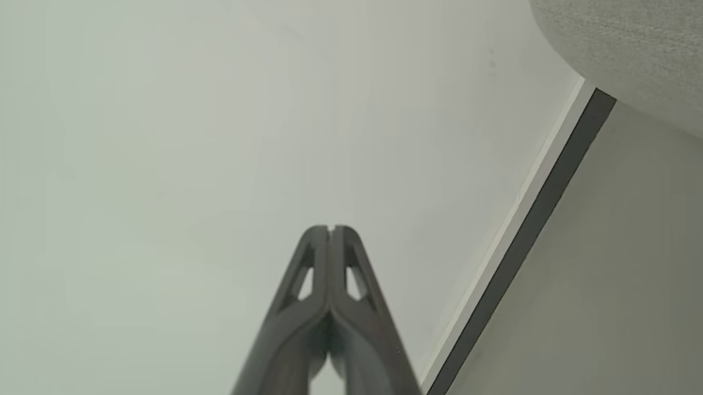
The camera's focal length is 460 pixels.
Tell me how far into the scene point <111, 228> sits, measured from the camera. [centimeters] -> It's roughly 68 cm from the lens.
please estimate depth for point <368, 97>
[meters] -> 0.63 m or so.
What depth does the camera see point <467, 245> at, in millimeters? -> It's 768 mm away.
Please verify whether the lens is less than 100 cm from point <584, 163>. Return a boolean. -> True
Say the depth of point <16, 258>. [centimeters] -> About 68 cm from the camera.
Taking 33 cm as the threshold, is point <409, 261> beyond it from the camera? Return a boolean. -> True
